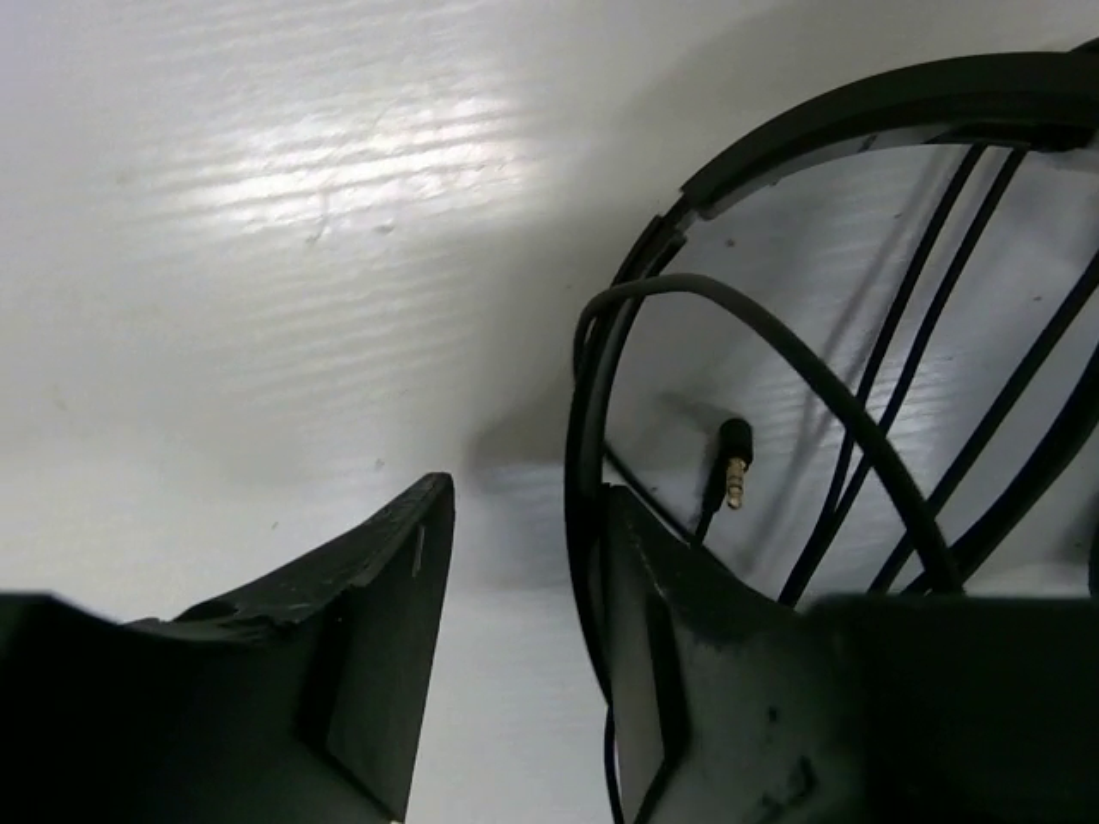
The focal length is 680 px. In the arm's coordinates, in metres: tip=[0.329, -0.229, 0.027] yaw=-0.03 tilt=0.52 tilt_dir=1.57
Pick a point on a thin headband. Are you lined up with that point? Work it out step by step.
Thin headband: at (593, 414)
Spot straight below the gripper: (526, 463)
Gap right in the picture ≈ 0.014 m
Gap up in the picture ≈ 0.018 m
Picture right, in the arm's axes = (cos(yaw), sin(yaw)) = (cos(-0.03), sin(-0.03)) = (1.000, -0.030)
Picture up, in the arm's axes = (-sin(yaw), cos(yaw)) = (0.030, 1.000)
Move = gap right * picture right + gap up * picture up = 0.014 * (1.000, -0.030) + 0.018 * (0.030, 1.000) = (0.015, 0.018) m
New position = tip + move = (0.329, -0.229) + (0.015, 0.018) = (0.344, -0.211) m
Length of the move = sqrt(0.015^2 + 0.018^2) = 0.023 m
Lined up (within 0.02 m)? 0.023 >= 0.02, so no
